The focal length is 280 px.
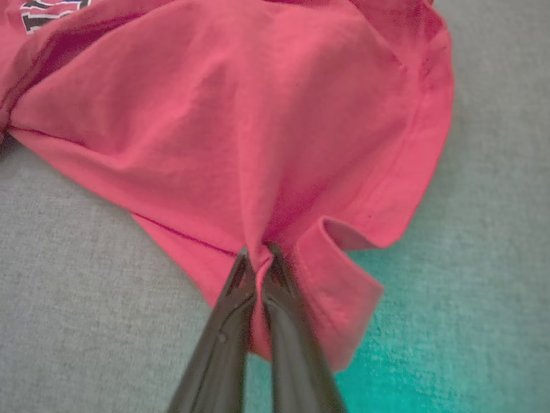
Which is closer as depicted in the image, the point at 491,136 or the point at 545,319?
the point at 545,319

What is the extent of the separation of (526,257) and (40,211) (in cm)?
21.1

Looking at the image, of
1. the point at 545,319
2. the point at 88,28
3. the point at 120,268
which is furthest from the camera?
the point at 88,28

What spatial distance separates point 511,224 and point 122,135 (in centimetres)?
16.4

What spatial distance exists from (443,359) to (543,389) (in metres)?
0.030

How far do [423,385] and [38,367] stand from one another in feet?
0.485

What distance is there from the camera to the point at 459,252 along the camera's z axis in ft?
0.344

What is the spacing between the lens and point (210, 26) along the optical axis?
117mm

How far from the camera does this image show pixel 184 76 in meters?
0.121

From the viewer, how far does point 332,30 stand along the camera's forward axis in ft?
0.382

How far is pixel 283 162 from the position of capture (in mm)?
105

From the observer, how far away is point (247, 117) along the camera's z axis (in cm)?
10.3

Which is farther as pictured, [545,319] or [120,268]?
[120,268]

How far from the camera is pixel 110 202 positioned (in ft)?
0.430

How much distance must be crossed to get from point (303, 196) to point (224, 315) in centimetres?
5.7

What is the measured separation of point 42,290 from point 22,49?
4.73 inches

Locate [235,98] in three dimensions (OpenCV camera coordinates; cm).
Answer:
(-1.5, -4.0, 10.8)

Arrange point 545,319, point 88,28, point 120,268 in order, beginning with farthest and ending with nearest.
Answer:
point 88,28 → point 120,268 → point 545,319

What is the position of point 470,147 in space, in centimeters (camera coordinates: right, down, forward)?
(8.1, -2.5, 12.4)

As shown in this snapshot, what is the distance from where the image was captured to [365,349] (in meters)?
0.095

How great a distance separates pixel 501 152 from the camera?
12.1 cm

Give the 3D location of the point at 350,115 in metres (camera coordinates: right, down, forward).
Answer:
(0.030, -0.036, 0.118)
